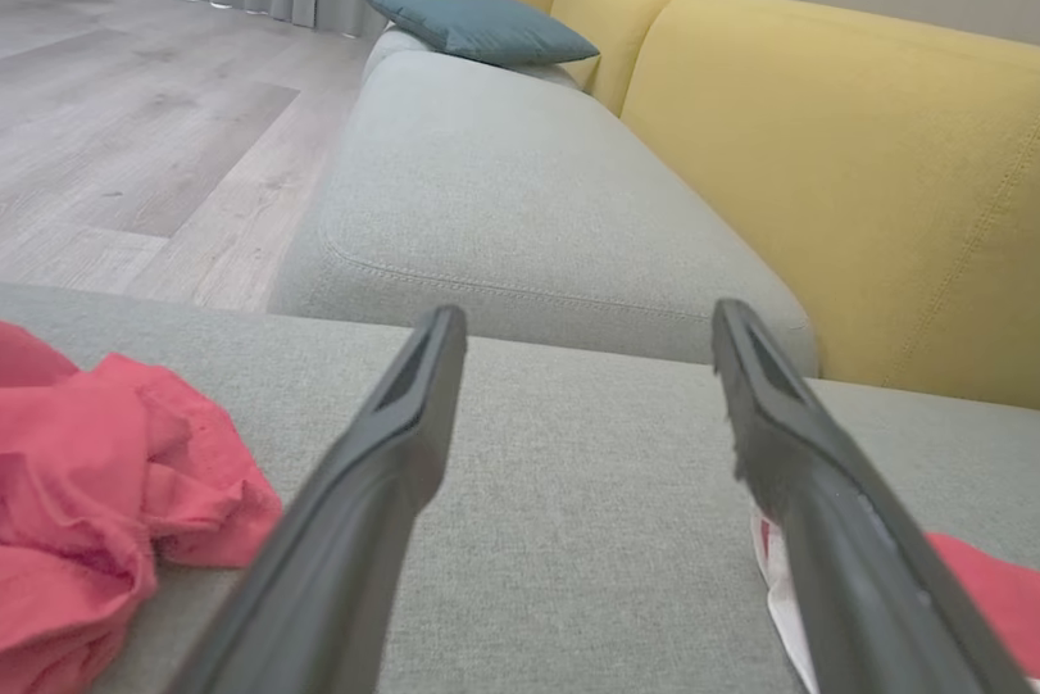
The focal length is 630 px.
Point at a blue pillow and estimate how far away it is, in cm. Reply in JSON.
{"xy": [478, 26], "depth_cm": 154.2}
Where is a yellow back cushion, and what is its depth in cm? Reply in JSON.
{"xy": [947, 171], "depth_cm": 62.7}
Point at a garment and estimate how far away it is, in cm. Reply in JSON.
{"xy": [5, 468], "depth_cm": 16.5}
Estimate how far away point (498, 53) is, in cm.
156.4
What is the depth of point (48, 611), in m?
0.140
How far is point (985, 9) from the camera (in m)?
0.993
